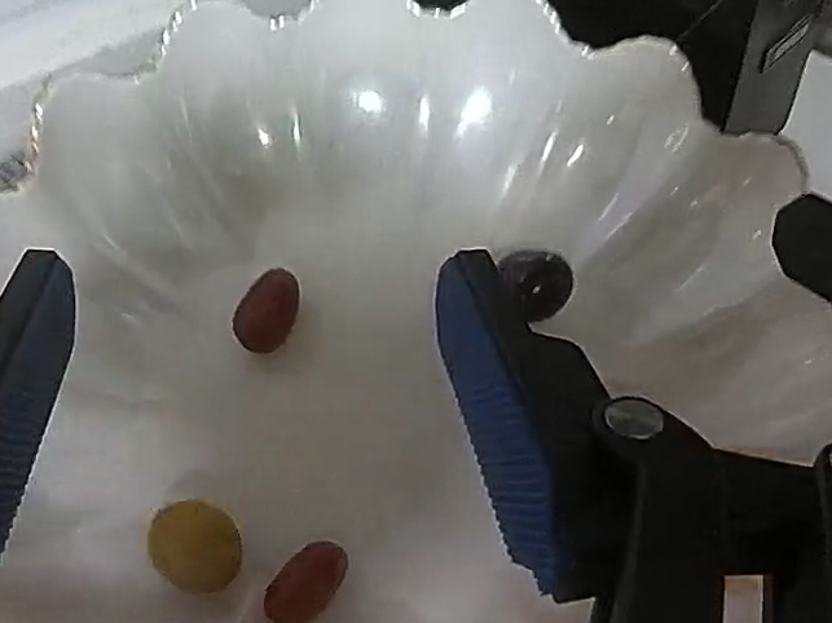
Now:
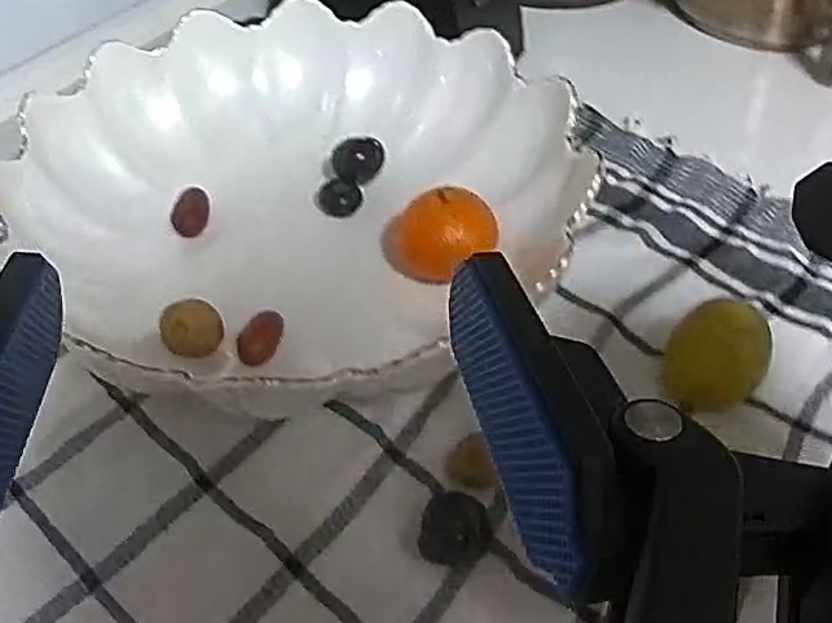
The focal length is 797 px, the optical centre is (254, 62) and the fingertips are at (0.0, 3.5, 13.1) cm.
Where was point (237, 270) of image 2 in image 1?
[314, 428]
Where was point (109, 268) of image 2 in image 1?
[120, 380]
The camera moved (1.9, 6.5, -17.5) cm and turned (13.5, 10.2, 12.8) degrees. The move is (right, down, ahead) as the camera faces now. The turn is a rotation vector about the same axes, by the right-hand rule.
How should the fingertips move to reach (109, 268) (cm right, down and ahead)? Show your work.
Match in image 1: (120, 380)
Lens distortion: large, but it has little effect on this depth
Corrected for the turn = (120, 380) rotated by (-13.5, -10.2, -12.8) degrees = (51, 690)
Disparity in y = 690 - 268 = 422 px
Pixels from centre = 690 - 62 = 628 px
Depth = (focal length * move down - pixels from centre * move ahead) / disparity = (797 * 6.5 - 628 * (-17.5)) / 422 = (5180.5 - (-10990)) / 422 = 16170.5 / 422 = 38.3 cm
Right of the camera ~ -7.3 cm
Down from the camera ~ 10.3 cm
From the fingertips = (right, down, depth) - fingertips = (-7.3, 10.3, 38.3) - (0.0, 3.5, 13.1) = (-7.3, 6.8, 25.2) cm
Between the fingers? no
